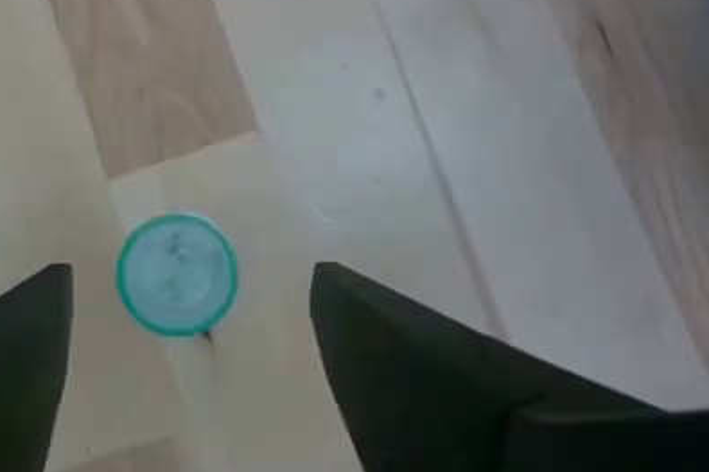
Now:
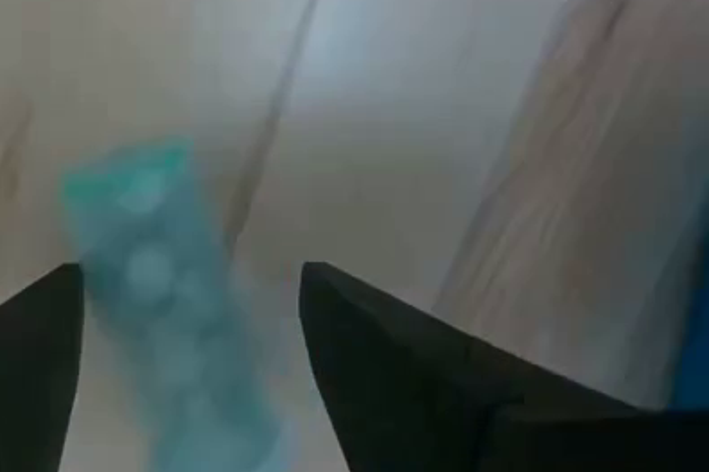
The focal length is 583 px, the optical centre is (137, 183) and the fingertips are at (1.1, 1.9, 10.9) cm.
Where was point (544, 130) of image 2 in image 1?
[624, 116]
